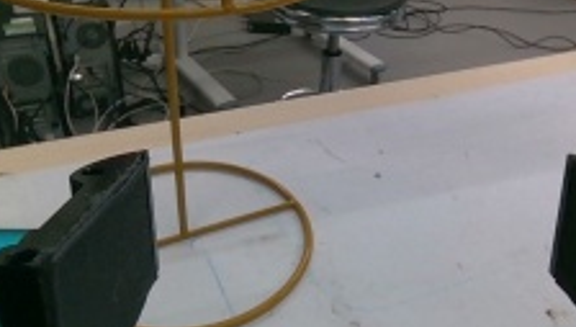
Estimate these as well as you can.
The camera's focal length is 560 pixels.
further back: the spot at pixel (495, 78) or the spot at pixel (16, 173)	spot at pixel (495, 78)
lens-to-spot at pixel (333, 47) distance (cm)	136.1
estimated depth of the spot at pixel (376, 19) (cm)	119.2
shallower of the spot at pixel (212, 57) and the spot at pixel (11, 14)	spot at pixel (11, 14)
